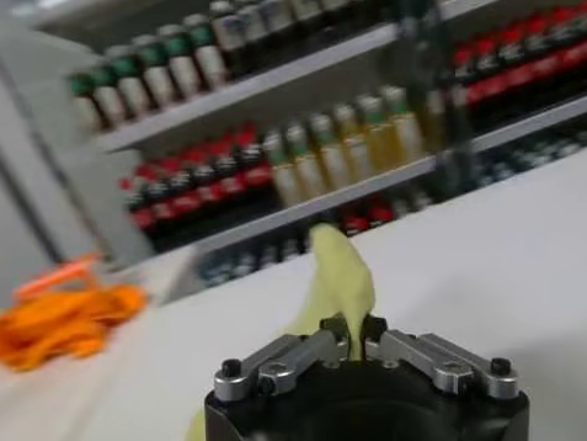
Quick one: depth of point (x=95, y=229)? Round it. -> 1.11 m
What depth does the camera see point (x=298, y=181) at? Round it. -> 1.15 m
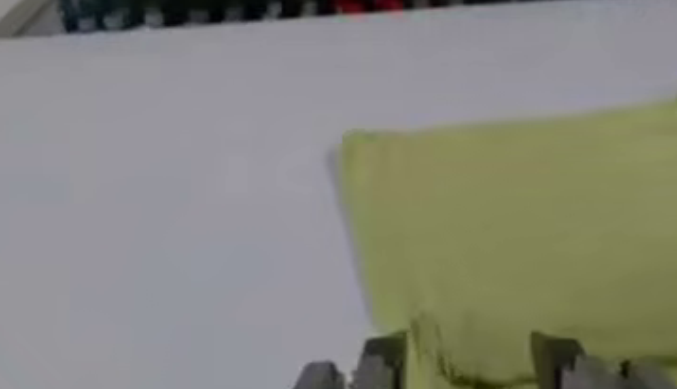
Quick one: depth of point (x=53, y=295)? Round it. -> 0.35 m
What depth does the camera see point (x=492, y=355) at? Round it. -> 0.29 m
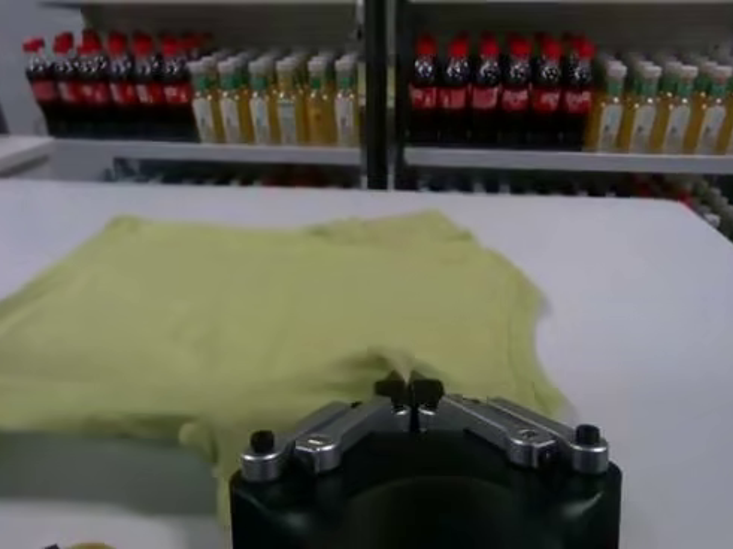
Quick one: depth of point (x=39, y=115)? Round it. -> 1.37 m
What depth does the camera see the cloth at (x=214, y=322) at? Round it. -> 0.47 m
